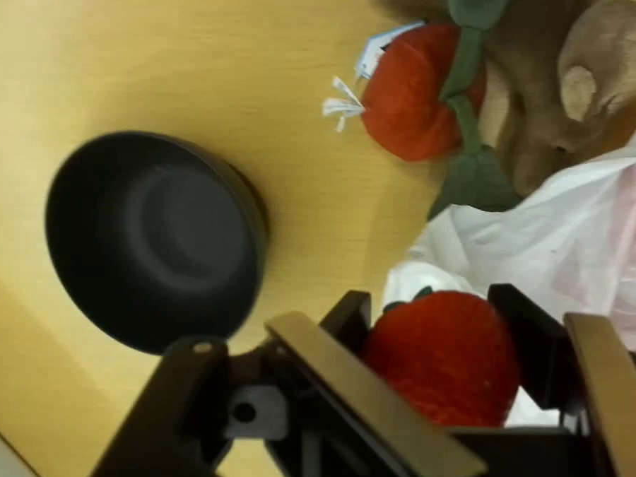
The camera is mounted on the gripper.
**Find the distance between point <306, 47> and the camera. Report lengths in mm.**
Looks like 371 mm.

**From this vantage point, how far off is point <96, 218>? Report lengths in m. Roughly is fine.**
0.43 m.

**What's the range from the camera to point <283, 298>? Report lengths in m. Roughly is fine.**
It's 0.45 m away.

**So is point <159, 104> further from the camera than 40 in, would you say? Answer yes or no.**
no

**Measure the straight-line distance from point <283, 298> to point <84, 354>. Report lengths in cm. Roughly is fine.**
They're about 23 cm apart.

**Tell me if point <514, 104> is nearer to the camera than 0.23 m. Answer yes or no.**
no

